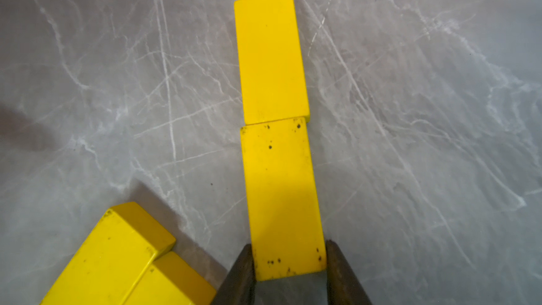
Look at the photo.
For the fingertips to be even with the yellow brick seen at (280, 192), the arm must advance 10mm.
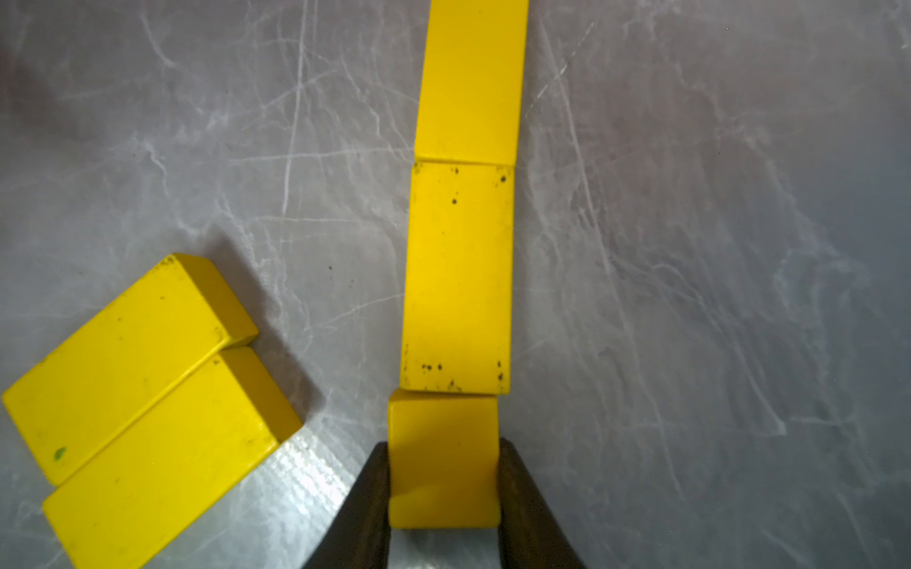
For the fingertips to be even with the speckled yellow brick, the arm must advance 20mm.
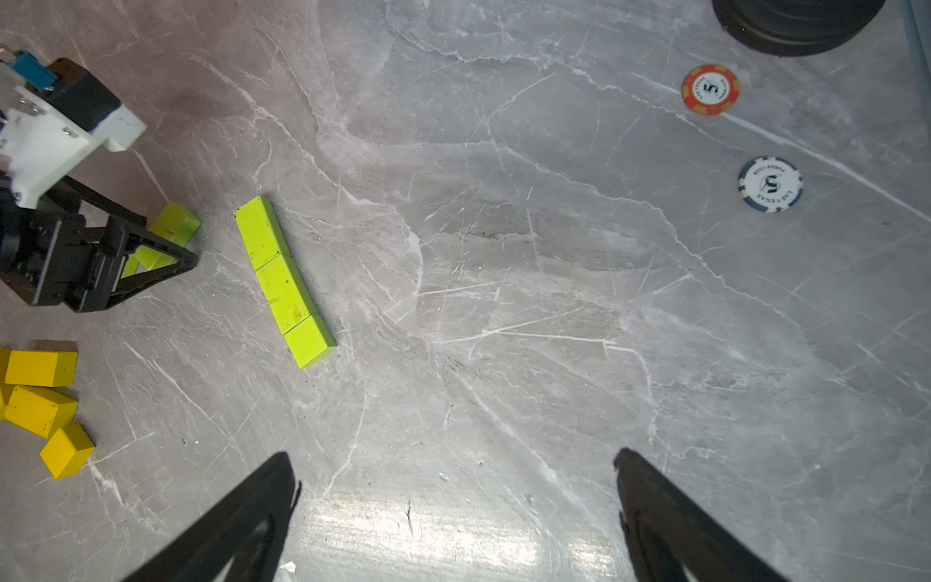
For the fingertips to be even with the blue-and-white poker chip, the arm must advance 187mm.
